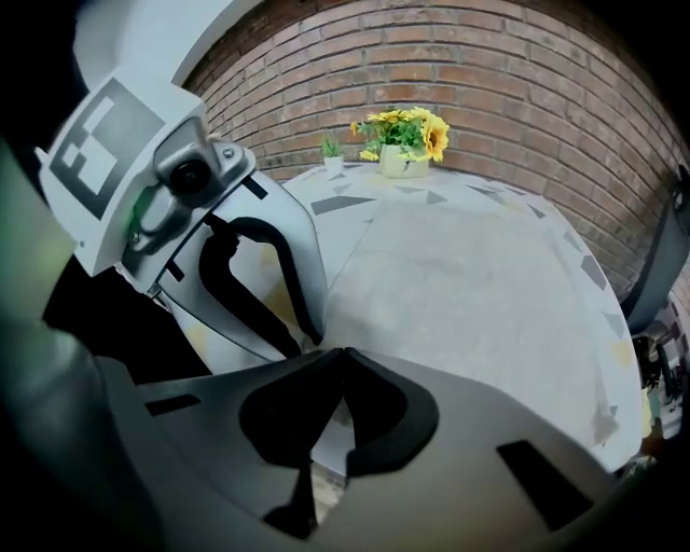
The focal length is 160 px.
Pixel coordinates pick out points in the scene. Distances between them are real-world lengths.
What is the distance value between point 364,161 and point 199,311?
572mm

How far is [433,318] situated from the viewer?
12.0 centimetres

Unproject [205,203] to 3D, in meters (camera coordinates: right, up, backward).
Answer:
(-0.073, 0.036, -0.064)

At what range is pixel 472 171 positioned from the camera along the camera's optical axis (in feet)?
1.151

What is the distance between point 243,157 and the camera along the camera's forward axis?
0.065 metres

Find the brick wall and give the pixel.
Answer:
(486, 77)

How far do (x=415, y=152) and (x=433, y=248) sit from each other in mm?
231

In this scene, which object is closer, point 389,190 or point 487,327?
point 487,327

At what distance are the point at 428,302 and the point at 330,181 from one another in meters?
0.380

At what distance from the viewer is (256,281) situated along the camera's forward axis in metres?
0.172

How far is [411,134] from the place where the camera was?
25.7 centimetres

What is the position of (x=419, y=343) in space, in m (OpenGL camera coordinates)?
(0.054, -0.052, -0.109)

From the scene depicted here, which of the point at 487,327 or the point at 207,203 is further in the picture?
the point at 487,327

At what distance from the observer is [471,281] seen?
5.42 inches

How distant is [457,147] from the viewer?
0.325 m

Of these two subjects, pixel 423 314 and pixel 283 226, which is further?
pixel 423 314

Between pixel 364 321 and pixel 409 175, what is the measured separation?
14.91 inches

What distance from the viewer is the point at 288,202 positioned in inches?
3.34
